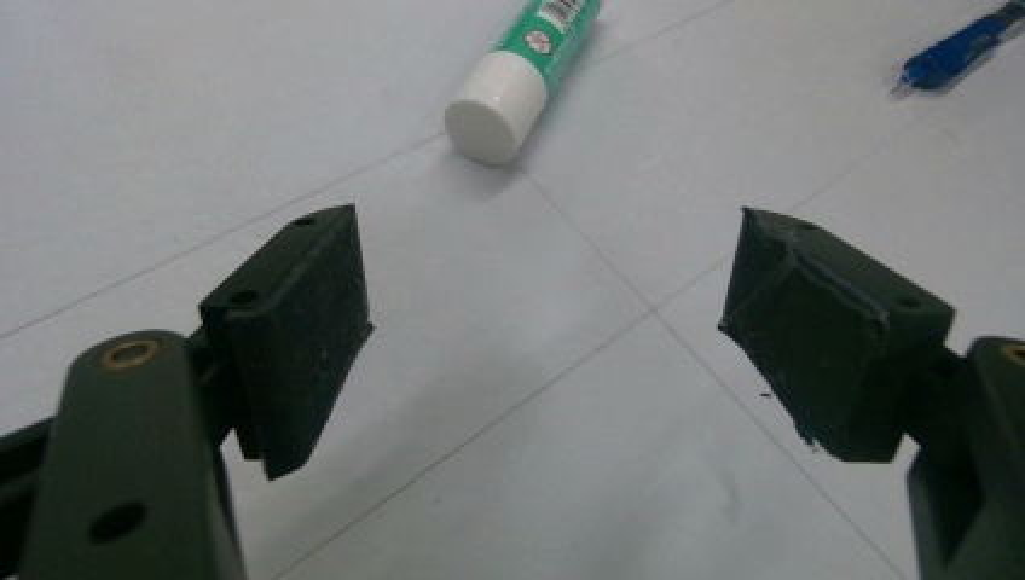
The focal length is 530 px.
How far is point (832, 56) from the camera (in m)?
0.213
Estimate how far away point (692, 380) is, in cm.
14.2
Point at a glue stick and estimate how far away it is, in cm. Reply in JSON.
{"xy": [491, 112], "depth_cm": 15.7}
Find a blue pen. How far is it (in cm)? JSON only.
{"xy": [944, 61], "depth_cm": 20.0}
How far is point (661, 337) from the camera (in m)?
0.148
